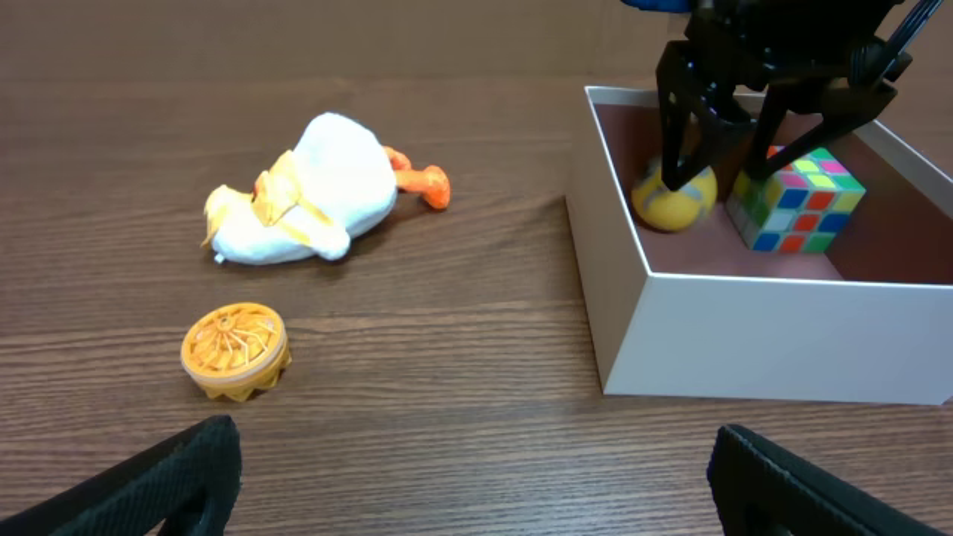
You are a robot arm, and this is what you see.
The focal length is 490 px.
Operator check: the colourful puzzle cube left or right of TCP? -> Right.
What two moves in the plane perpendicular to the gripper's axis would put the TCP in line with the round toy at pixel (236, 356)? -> 12.3 centimeters left, 7.5 centimeters down.
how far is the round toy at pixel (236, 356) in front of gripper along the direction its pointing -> Roughly 12.9 centimeters.
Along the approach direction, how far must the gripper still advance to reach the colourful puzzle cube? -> Roughly 24.4 centimeters.
